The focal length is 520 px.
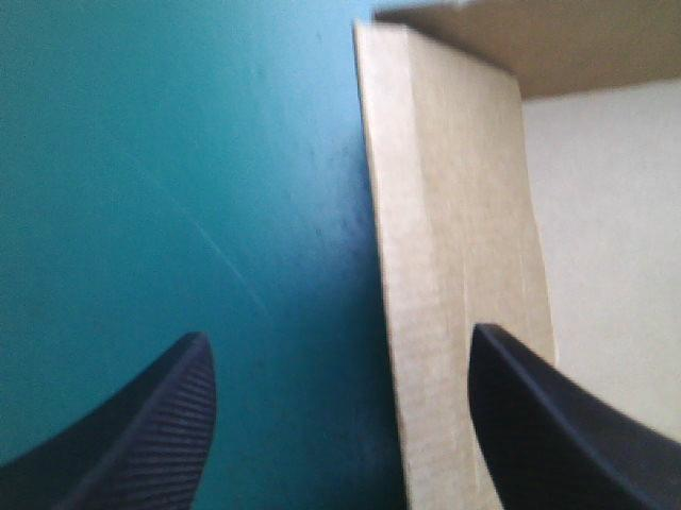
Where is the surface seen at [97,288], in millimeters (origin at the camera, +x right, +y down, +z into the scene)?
(-115, 29, 254)

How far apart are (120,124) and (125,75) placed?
0.02m

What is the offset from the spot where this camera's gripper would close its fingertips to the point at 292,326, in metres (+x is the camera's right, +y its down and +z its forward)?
(-0.023, 0.015, 0.131)

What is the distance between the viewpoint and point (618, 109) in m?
0.25

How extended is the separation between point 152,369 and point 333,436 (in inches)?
6.71

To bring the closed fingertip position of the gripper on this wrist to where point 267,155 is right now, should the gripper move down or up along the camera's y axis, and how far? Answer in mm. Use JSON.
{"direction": "up", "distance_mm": 67}

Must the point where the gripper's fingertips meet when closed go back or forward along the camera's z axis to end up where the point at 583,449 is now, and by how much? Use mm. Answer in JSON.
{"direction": "back", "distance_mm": 50}

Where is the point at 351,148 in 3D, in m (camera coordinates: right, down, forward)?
(0.007, -0.039, 0.250)

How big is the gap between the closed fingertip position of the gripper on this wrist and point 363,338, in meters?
0.13

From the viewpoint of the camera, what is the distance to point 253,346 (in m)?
0.25

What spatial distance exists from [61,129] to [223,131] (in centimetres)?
7.9

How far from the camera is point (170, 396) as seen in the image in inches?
3.61

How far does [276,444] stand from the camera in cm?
24.9

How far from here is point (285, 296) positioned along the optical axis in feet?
0.82

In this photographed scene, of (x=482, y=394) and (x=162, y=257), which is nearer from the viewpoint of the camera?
(x=482, y=394)

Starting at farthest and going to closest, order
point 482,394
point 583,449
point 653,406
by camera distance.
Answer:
point 653,406 → point 482,394 → point 583,449

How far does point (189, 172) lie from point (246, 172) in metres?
0.03

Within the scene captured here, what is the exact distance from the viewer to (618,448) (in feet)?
0.23

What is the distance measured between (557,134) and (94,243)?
226 millimetres

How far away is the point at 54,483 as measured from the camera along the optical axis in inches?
2.53

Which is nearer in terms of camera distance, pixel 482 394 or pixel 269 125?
pixel 482 394

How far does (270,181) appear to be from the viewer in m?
0.25

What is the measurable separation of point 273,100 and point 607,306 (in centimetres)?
18.3

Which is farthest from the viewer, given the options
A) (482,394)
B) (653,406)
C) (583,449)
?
(653,406)

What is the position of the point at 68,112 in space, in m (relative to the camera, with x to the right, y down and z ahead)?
(-0.129, -0.057, 0.256)

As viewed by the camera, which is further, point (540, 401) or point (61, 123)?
point (61, 123)

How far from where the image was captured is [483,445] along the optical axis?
0.363 ft
